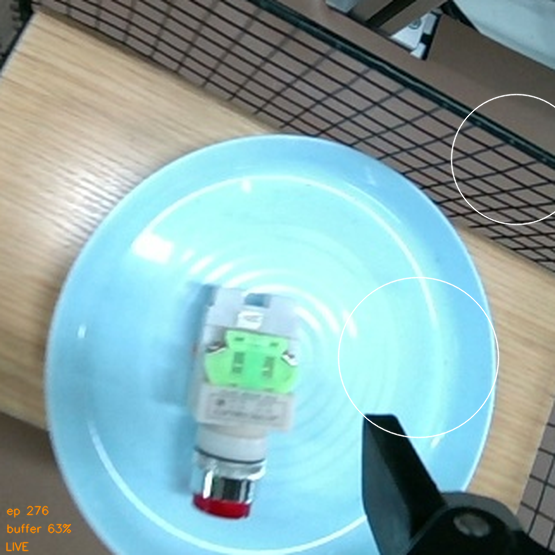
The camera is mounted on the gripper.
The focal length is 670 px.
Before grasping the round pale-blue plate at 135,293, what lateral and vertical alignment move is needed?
Left by 2.0 centimeters / up by 0.7 centimeters.

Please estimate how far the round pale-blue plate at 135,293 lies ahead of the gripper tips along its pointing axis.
10.7 centimeters.

